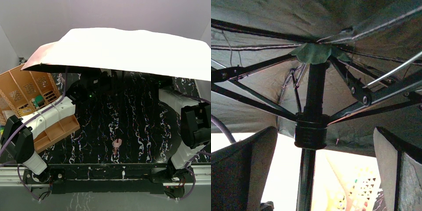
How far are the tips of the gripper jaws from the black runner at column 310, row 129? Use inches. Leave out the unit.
0.6
